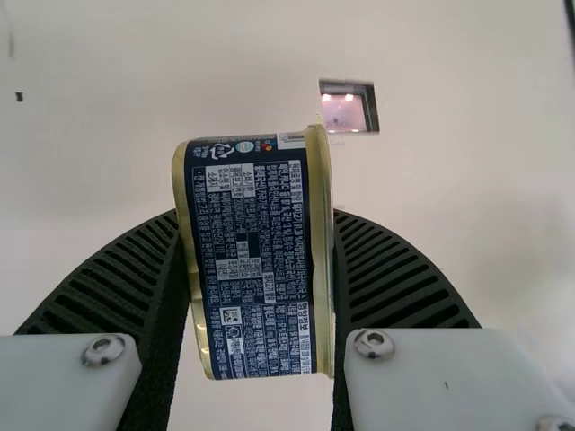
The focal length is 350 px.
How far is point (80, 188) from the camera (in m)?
0.241
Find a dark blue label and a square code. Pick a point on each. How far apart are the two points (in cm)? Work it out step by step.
Dark blue label: pixel (261, 243), depth ≈ 11.2 cm
Square code: pixel (230, 316), depth ≈ 11.8 cm
Offset in the image plane ≈ 2.8 cm
Depth offset = 11.8 − 11.2 = 0.6 cm
Straight-line distance = √(offset in the image plane² + depth offset²) = √(2.8² + 0.6²) = 2.9 cm
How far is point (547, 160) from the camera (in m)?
0.450
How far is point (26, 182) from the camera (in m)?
0.229
